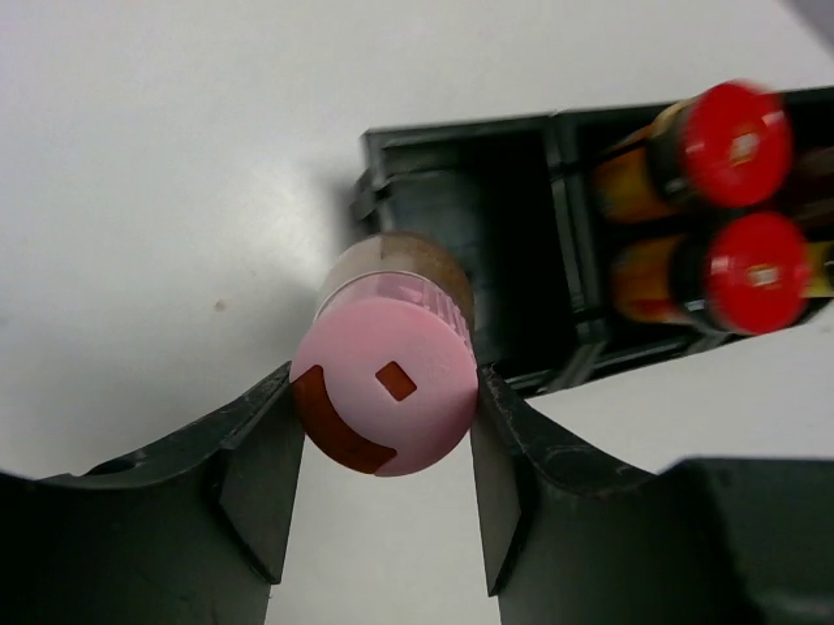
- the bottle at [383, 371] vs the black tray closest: The bottle
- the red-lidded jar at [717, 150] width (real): 6 centimeters
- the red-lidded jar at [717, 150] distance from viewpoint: 26 centimeters
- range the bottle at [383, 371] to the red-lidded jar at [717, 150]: 24 centimeters
